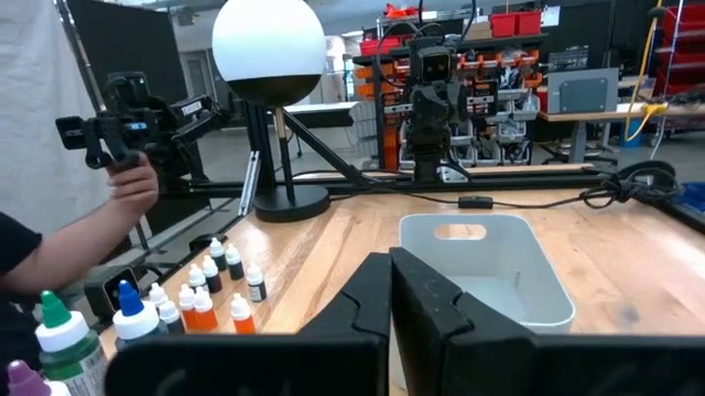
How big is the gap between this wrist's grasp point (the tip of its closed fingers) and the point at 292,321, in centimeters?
31.0

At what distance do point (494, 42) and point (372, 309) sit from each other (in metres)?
2.220

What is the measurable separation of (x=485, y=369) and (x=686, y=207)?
0.679 m

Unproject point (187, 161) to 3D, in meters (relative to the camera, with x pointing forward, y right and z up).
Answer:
(0.852, -0.398, 0.093)

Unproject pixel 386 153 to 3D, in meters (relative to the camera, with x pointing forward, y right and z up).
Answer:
(2.666, 0.239, 0.348)

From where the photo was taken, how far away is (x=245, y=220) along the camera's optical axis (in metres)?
0.690

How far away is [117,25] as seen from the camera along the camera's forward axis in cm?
211.6

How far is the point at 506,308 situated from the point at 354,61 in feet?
7.905

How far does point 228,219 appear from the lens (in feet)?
2.328

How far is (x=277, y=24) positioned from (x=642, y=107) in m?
2.115

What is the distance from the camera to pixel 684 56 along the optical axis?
9.495ft

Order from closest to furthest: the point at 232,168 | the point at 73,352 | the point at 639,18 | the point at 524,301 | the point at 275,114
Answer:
1. the point at 73,352
2. the point at 524,301
3. the point at 275,114
4. the point at 639,18
5. the point at 232,168

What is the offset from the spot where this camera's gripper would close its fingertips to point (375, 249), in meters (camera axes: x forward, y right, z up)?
(0.419, 0.021, -0.054)

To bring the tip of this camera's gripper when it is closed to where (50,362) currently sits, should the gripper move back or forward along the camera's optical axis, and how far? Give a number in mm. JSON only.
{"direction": "forward", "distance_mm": 140}

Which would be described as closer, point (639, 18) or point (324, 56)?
point (324, 56)

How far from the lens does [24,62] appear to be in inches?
70.71

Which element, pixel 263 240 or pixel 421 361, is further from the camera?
pixel 263 240

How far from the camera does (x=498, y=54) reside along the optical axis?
6.529 feet

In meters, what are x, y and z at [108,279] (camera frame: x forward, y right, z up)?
(0.407, -0.282, -0.092)

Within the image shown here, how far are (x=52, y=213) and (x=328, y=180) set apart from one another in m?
1.959

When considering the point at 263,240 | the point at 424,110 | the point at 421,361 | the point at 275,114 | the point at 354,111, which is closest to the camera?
the point at 421,361

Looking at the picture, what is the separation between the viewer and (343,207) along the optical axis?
27.97 inches

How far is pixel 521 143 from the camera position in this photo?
2.085 meters

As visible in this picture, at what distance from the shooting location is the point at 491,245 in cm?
41.3

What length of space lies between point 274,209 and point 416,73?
350 mm

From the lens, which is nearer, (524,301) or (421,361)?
(421,361)

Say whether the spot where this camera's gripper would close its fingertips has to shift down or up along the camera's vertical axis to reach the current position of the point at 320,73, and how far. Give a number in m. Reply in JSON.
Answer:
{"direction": "up", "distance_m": 0.241}
